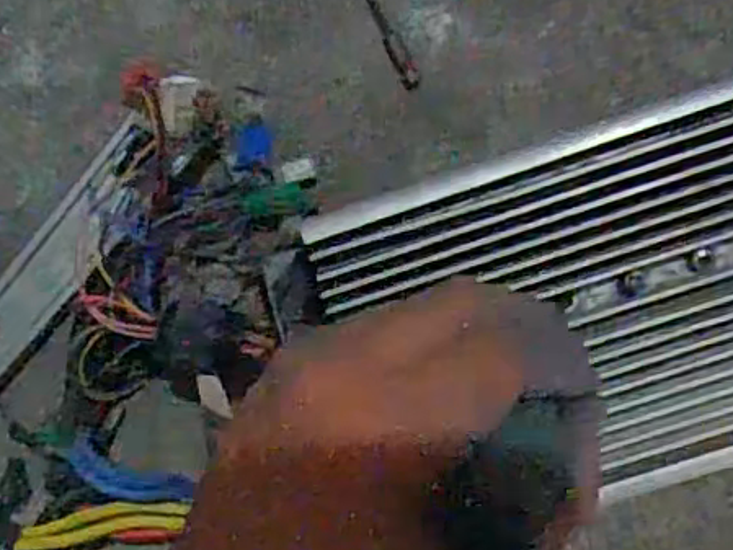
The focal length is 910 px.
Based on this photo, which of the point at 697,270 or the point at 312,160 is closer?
the point at 697,270

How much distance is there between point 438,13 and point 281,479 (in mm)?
222

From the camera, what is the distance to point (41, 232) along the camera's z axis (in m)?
0.43

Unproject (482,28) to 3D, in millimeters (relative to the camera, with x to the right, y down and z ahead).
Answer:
(53, -112, 415)

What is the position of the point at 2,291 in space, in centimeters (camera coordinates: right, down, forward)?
(-17.5, 0.8, 43.7)

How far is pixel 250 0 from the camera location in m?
0.42

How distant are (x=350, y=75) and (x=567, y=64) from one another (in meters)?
0.10

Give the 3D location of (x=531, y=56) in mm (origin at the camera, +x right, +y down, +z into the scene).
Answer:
(75, -99, 413)

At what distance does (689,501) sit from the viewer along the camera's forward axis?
0.42 metres

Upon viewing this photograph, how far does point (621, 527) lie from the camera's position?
0.42 metres

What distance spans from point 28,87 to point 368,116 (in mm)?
164

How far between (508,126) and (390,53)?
64 mm

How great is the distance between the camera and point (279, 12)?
0.42m

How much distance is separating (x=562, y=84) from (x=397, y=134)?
0.255ft

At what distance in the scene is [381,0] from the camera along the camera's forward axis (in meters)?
0.41

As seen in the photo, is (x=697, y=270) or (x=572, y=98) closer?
(x=697, y=270)

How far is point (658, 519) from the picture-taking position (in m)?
0.42

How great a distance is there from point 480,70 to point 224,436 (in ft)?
0.67

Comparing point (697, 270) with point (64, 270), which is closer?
point (697, 270)

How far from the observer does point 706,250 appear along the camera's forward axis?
0.34 meters

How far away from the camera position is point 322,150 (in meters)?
0.42
